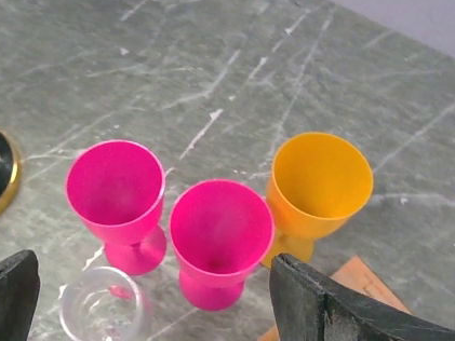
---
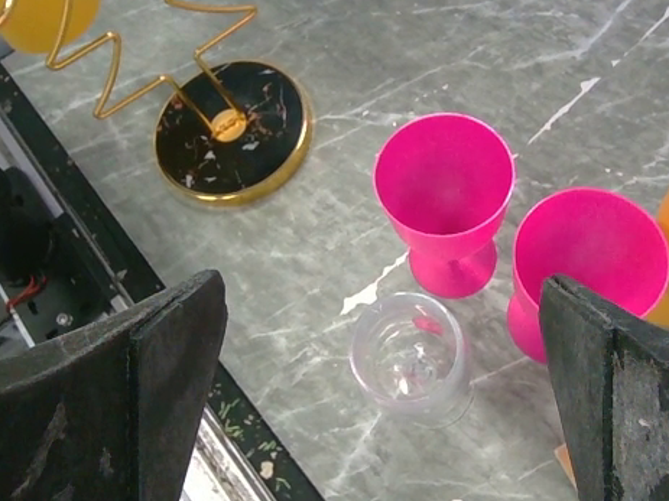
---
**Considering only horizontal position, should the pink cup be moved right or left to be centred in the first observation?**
Right.

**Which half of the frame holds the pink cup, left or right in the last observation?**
Right.

